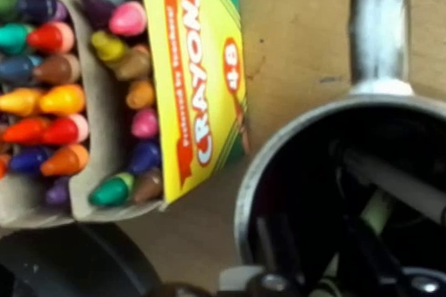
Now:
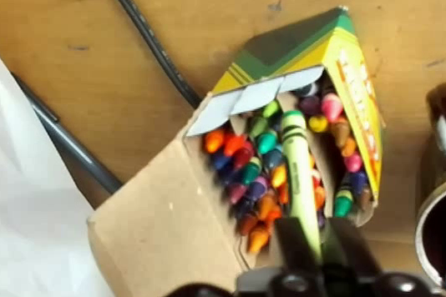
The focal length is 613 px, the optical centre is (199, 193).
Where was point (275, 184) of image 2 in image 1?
[1, 106]
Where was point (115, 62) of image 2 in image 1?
out of view
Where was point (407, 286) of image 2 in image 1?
on the gripper
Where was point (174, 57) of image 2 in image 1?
out of view
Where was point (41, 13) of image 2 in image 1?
out of view
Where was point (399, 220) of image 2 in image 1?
out of view
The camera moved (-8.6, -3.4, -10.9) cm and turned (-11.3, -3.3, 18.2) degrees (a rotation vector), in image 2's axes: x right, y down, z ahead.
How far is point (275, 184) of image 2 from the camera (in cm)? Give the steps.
Same point in image 1: (1, 106)
Lens distortion: small
With the camera's turn undone = (1, 106) rotated by (11.3, 3.3, -18.2) degrees = (-5, 46)
Parallax in x = -5 - 275 = -280 px
Pixels from centre = -5 - 199 = -204 px
Depth = (focal length · move right - pixels from centre · move ahead) / parallax = (613 · (-8.6) - (-204) · (-10.9)) / (-280) = (-5271.8 - 2223.6) / (-280) = -7495.4 / (-280) = 26.8 cm
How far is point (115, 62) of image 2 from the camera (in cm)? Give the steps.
Same point in image 1: out of view, so can't triangulate
Estimated depth ≈ 38.3 cm
